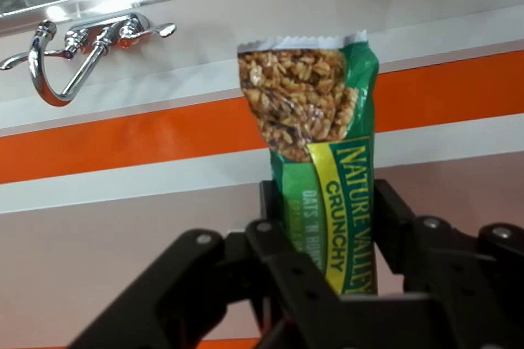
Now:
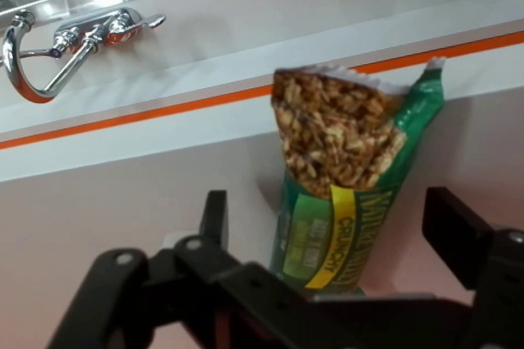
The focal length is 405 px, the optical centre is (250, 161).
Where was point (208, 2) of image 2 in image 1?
[214, 10]
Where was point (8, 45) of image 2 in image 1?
[34, 53]
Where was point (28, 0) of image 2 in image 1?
[38, 1]
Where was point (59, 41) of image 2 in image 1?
[70, 42]
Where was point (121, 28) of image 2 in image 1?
[131, 33]
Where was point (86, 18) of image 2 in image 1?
[96, 20]
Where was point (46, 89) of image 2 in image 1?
[64, 92]
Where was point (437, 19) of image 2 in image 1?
[426, 36]
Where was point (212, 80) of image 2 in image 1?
[216, 84]
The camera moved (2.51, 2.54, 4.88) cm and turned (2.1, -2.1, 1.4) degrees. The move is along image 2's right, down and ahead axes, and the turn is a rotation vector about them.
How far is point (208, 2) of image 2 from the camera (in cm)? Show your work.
In image 1: (214, 10)
Lens distortion: small
Without the rotation = (214, 10) rotated by (-2.1, 2.1, -1.4) degrees = (226, 28)
Disparity in y = 28 − 2 = 26 px
Pixels from centre = 28 − 161 = -133 px
Depth = (focal length × move down − pixels from centre × move ahead) / disparity = (405 × 2.54 − (-133) × 4.88) / 26 = (1028.7 − (-649.04)) / 26 = 1677.74 / 26 = 64.5 cm
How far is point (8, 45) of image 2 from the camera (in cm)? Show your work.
In image 1: (34, 53)
Lens distortion: small
Without the rotation = (34, 53) rotated by (-2.1, 2.1, -1.4) degrees = (52, 76)
Disparity in x = 52 − 8 = 44 px
Pixels from centre = 52 − 250 = -198 px
Depth = (focal length × move right − pixels from centre × move ahead) / disparity = (405 × 2.51 − (-198) × 4.88) / 44 = (1016.55 − (-966.24)) / 44 = 1982.79 / 44 = 45.1 cm
